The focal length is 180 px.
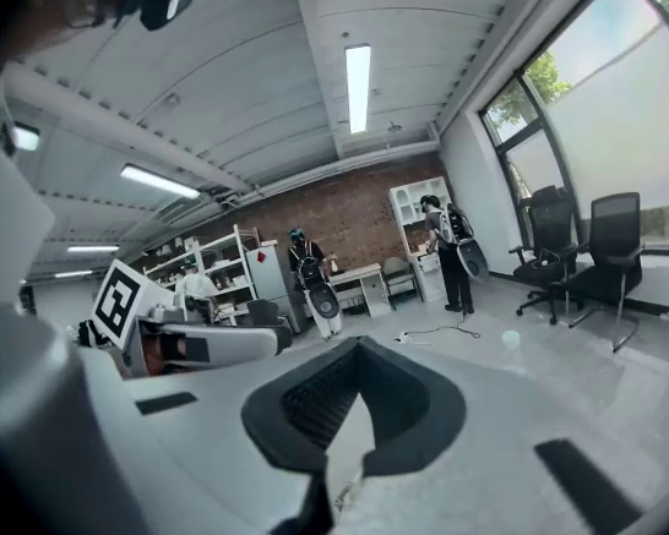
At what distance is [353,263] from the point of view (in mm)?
3365

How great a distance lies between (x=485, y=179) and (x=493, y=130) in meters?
0.779

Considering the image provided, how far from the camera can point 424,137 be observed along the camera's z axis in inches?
110.91

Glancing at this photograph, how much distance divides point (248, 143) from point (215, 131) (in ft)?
1.712

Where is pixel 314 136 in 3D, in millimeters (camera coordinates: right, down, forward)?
(-352, -1948, 2373)

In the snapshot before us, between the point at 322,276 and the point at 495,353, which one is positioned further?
the point at 322,276

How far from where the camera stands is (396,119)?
2254 mm

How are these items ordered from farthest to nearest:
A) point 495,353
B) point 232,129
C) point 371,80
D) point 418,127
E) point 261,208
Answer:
1. point 261,208
2. point 418,127
3. point 232,129
4. point 371,80
5. point 495,353

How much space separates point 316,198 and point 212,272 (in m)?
2.357

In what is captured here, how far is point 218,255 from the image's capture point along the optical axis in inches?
141.92

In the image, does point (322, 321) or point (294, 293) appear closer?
point (322, 321)

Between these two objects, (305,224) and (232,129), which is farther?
(305,224)

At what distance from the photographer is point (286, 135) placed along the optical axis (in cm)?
220.0

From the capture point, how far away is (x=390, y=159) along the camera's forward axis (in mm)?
3010

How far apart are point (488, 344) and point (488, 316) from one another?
1.698 feet

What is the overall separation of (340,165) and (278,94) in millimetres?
1555

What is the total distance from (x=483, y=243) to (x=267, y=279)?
3629mm

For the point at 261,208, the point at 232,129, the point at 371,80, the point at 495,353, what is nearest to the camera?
the point at 495,353

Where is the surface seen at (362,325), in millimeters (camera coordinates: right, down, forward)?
(399, 868, 2702)

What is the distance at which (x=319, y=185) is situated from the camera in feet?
10.786

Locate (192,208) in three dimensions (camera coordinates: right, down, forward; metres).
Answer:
(-2.683, -1.021, 2.964)

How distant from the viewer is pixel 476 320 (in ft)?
5.397

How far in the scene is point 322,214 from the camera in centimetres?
334.3
